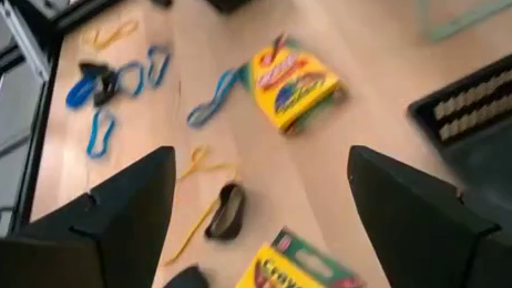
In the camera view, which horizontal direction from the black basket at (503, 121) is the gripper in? Left.
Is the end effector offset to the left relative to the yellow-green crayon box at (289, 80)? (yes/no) Yes.
